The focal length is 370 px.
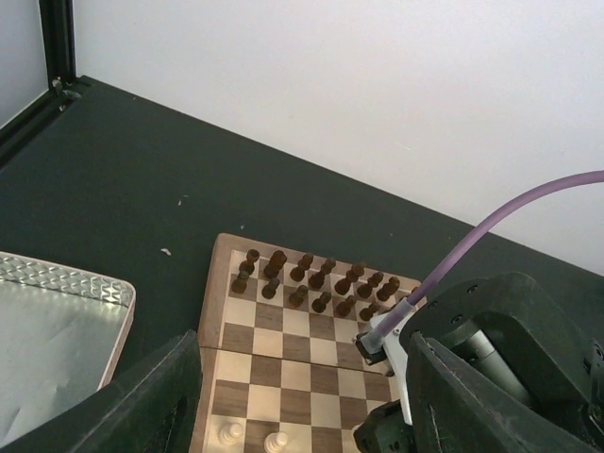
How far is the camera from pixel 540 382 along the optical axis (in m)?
0.153

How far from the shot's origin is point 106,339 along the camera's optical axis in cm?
33.5

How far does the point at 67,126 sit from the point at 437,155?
22.62 inches

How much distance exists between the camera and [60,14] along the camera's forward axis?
510 mm

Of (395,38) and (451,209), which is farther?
(451,209)

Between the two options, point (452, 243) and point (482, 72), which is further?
point (452, 243)

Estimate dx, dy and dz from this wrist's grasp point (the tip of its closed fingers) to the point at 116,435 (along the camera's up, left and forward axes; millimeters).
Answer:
(2, 29, -40)

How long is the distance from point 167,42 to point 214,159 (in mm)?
185

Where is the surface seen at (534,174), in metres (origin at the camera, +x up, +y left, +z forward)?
(0.099, -0.419, 0.662)

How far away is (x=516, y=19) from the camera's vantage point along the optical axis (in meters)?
0.485

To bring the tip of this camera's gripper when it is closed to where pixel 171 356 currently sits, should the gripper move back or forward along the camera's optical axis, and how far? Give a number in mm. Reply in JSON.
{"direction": "back", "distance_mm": 18}

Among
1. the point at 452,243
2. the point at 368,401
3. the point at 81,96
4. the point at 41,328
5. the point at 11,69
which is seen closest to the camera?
the point at 41,328

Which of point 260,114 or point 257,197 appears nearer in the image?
point 257,197

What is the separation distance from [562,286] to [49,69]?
3.186 ft

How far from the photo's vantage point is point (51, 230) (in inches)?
15.18

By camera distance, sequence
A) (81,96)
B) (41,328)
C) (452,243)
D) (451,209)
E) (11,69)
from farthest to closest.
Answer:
(451,209)
(452,243)
(81,96)
(11,69)
(41,328)

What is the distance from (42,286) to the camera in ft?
1.110

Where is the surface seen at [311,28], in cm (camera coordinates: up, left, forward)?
(28.1, -1.2, 51.6)

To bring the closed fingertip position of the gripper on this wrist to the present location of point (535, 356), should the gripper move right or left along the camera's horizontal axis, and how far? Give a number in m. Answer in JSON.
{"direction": "right", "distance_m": 0.095}

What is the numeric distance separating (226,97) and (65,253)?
0.350 meters

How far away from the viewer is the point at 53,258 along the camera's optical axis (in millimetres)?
368

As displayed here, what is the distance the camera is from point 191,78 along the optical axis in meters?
0.584

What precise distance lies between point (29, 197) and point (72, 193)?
0.133ft

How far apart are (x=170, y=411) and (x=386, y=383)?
358mm

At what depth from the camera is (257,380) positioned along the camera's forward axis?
0.342m

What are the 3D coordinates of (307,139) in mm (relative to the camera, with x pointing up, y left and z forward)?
(157, -7, 647)

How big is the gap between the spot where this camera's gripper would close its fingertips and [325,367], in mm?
302
